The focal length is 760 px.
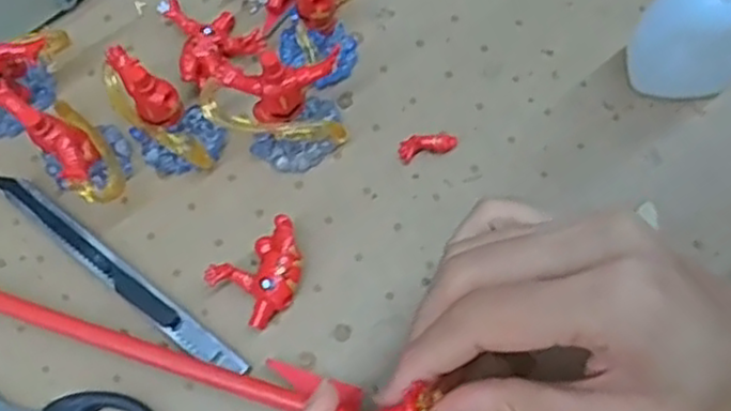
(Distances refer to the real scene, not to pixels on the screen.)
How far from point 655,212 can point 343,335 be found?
0.435ft

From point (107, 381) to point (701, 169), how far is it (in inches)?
9.75

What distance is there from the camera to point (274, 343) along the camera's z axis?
11.45 inches

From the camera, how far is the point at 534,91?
32.4 cm

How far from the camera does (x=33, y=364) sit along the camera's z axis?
293mm

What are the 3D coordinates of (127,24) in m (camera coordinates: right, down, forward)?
(-0.107, -0.081, 0.344)

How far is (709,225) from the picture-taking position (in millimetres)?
300

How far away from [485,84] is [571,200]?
0.063m

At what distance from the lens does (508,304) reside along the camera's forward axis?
216mm

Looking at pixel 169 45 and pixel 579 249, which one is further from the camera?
pixel 169 45

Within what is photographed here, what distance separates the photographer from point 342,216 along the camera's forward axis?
309mm

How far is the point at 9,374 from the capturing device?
0.956 feet

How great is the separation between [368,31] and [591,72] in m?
0.098

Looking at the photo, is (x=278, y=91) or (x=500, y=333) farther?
(x=278, y=91)

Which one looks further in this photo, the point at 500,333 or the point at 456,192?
the point at 456,192

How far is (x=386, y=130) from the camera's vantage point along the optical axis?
1.051ft

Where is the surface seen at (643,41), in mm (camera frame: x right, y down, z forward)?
(110, -65, 304)

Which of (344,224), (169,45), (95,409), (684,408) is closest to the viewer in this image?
(684,408)

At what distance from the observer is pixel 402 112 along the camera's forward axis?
0.323 meters

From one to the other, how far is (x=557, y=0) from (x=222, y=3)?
0.495 ft

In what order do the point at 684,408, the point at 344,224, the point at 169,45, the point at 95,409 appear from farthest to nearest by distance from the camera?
the point at 169,45 > the point at 344,224 > the point at 95,409 > the point at 684,408

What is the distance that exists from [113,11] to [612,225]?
24.5cm

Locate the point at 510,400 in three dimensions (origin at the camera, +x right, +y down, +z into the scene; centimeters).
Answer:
(4.2, 5.6, 22.0)
